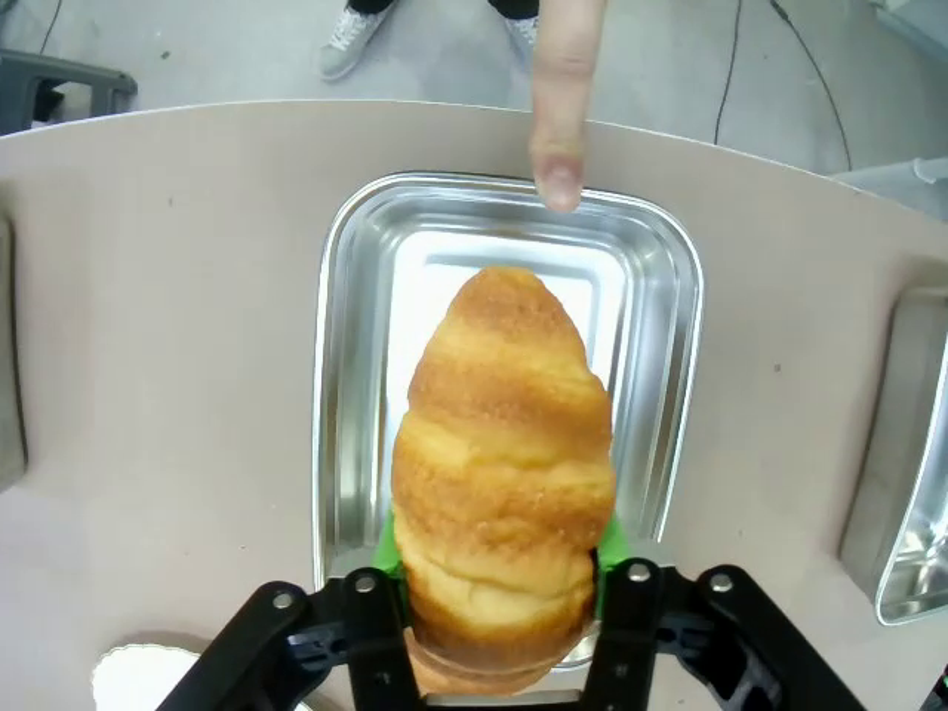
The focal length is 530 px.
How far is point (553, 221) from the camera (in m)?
0.20
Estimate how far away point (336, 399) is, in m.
0.19
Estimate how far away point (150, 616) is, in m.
0.26
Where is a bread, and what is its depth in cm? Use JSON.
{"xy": [501, 473], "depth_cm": 10.4}
